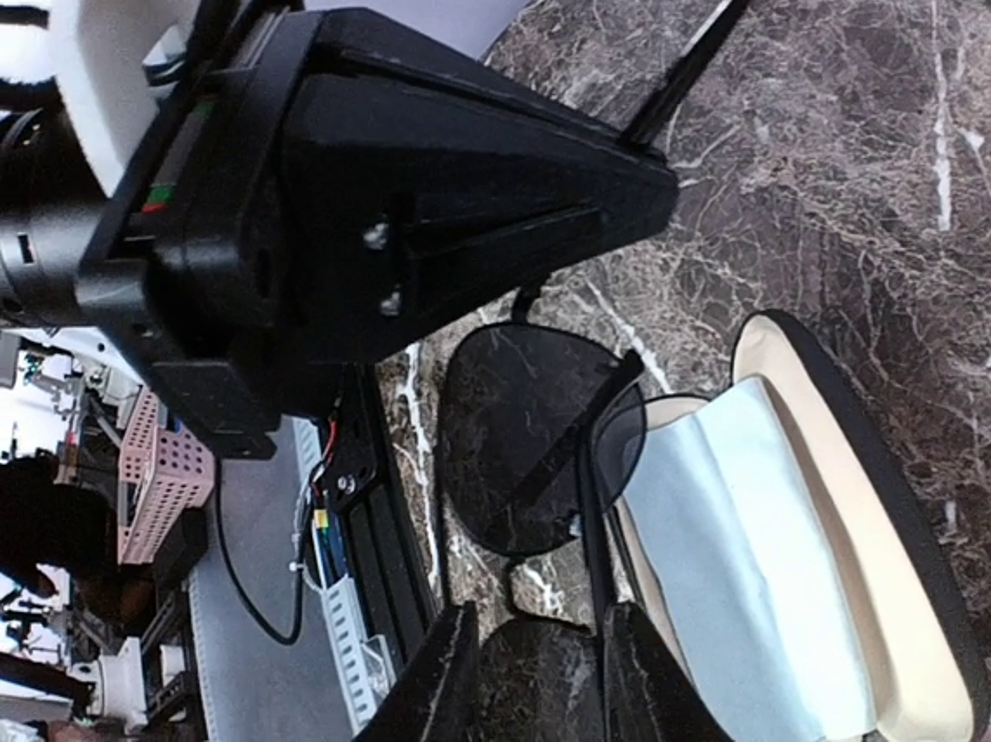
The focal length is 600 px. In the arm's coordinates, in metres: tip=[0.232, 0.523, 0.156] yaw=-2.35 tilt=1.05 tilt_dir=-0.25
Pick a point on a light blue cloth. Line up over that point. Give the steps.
Light blue cloth: pixel (735, 543)
Going straight down, the gripper lands at: (787, 584)
Error right in the picture ≈ -0.019 m
Error up in the picture ≈ 0.016 m
Picture right, in the arm's axes = (cos(yaw), sin(yaw)) = (cos(-2.35), sin(-2.35)) = (-0.703, -0.711)
Picture up, in the arm's axes = (-sin(yaw), cos(yaw)) = (0.711, -0.703)
Move = error right * picture right + error up * picture up = -0.019 * (-0.703, -0.711) + 0.016 * (0.711, -0.703) = (0.025, 0.002) m
Goal = tip + move = (0.232, 0.523) + (0.025, 0.002) = (0.257, 0.525) m
Length of the move = sqrt(0.025^2 + 0.002^2) = 0.025 m
Lined up already (within 0.02 m)? 0.025 >= 0.02, so no
